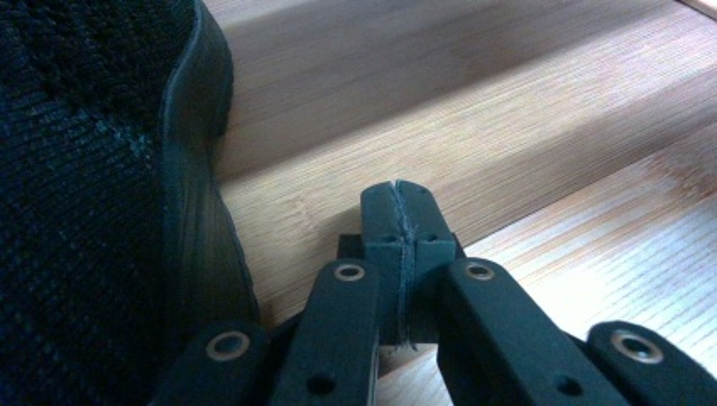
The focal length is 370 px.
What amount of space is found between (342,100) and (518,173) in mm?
73

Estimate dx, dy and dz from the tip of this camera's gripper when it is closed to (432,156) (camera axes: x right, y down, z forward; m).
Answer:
(0.017, -0.024, 0.019)

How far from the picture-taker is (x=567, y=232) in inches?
4.46

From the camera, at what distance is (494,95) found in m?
0.15

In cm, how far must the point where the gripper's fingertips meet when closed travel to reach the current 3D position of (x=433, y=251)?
3.9

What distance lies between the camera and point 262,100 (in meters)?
0.15

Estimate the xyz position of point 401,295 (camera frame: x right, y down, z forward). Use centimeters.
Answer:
(0.9, 1.9, 7.8)

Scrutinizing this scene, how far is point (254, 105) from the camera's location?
152mm

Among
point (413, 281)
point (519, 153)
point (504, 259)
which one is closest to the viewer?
point (413, 281)

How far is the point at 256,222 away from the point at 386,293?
6.1cm

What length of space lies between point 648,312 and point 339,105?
0.12 m

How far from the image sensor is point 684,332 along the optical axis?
0.322 feet

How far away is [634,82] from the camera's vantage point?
14.5cm

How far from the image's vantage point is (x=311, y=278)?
111 millimetres

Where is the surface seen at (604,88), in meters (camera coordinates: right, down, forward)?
(0.097, -0.045, 0.144)

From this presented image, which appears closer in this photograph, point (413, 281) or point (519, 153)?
point (413, 281)

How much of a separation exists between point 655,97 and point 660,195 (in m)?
0.05

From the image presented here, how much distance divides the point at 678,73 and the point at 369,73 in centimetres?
12.4

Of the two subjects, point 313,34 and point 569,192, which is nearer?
point 569,192

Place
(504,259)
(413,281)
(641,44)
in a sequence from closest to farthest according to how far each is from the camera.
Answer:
(413,281)
(504,259)
(641,44)

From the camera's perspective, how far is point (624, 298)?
0.10 meters

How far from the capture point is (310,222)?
121 mm

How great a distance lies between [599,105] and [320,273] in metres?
0.13

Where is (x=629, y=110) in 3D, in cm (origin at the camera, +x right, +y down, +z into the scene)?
(10.3, -3.5, 13.8)

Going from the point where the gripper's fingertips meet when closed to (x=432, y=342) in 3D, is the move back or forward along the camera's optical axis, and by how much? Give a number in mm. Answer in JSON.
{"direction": "back", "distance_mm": 32}

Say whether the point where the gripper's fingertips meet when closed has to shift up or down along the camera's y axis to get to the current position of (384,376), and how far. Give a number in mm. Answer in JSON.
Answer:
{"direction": "down", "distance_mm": 38}
